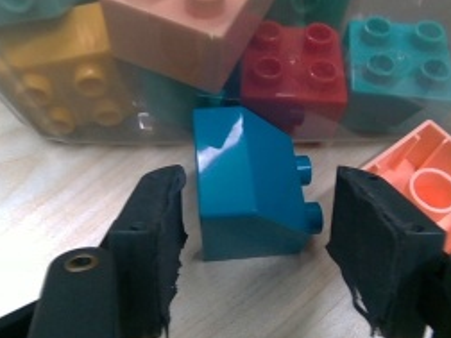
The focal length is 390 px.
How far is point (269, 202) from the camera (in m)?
0.094
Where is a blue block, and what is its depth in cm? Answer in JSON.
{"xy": [253, 183], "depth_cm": 9.2}
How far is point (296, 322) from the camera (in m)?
0.106
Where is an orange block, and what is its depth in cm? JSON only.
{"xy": [442, 183], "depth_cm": 9.8}
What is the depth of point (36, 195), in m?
0.125
